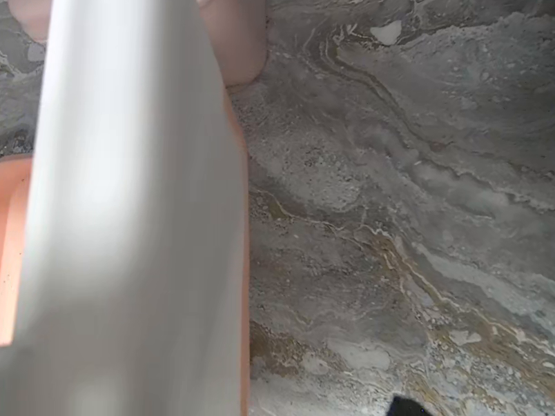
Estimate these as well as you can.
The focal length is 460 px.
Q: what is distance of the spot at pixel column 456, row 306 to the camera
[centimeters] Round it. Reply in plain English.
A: From the lens, the spot at pixel column 456, row 306 is about 33 centimeters away.
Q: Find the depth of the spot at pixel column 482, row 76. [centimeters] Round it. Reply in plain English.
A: From the lens, the spot at pixel column 482, row 76 is about 36 centimeters away.
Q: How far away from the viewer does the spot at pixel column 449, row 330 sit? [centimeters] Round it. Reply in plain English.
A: The spot at pixel column 449, row 330 appears at a camera distance of 33 centimeters.
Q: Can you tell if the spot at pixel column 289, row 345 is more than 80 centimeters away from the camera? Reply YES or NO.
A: NO
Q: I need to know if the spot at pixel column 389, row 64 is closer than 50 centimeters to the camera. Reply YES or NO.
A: YES
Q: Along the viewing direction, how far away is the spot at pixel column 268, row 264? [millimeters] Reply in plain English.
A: The camera is separated from the spot at pixel column 268, row 264 by 363 millimeters.
